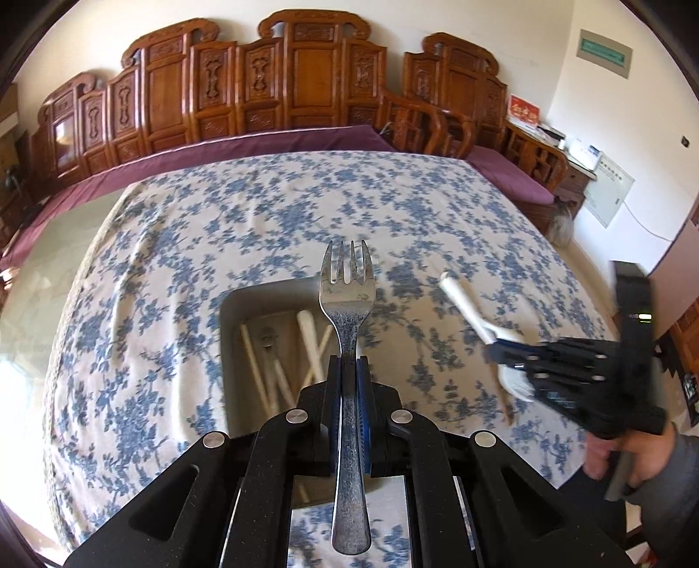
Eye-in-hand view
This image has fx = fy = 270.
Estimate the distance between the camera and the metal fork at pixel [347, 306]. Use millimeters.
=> 141mm
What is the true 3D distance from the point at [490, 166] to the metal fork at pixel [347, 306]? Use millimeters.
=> 1212mm
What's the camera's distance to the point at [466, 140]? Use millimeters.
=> 746mm
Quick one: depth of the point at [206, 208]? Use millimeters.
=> 429mm
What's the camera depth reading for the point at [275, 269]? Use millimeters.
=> 351mm
